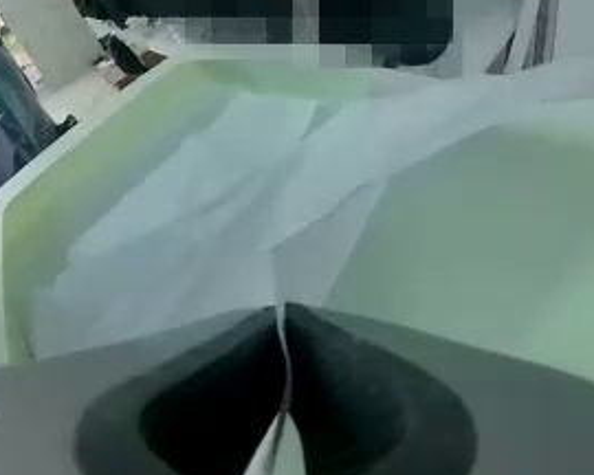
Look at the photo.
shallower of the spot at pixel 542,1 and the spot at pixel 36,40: spot at pixel 542,1
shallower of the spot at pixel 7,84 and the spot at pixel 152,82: spot at pixel 152,82
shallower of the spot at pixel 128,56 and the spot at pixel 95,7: spot at pixel 95,7
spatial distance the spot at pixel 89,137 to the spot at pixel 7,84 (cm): 168
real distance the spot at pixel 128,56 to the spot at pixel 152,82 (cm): 152
